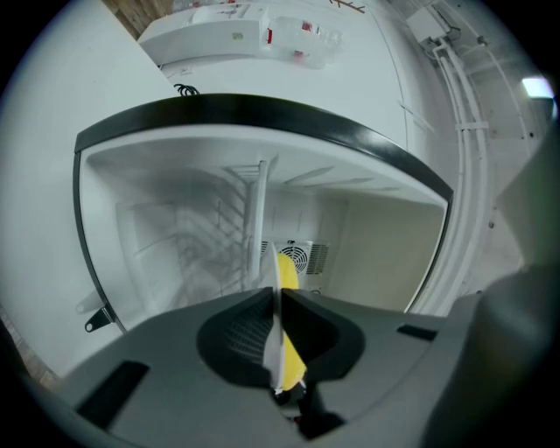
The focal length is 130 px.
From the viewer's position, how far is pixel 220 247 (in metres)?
0.286

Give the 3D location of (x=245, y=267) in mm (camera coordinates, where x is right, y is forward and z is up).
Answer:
(-82, 306, -104)

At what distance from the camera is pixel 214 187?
25.3 centimetres

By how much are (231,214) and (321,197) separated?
0.668ft

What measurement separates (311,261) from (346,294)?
0.394ft

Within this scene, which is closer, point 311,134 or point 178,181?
point 311,134

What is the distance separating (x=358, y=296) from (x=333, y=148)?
0.304m

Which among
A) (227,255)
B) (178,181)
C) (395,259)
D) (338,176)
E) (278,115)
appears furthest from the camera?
(227,255)

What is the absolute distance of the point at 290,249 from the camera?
1.017 ft

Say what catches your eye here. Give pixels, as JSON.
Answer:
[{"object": "thin white plate", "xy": [273, 355]}]

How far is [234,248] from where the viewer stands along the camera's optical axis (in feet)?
0.955

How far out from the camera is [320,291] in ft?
1.172

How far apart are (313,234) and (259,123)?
27.9 cm

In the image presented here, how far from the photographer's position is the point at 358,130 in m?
0.067

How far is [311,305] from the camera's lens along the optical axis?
74 mm

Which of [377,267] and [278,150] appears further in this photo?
[377,267]

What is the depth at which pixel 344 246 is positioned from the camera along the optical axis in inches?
12.38

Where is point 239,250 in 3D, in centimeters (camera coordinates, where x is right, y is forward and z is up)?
(-9.2, 29.4, -6.1)
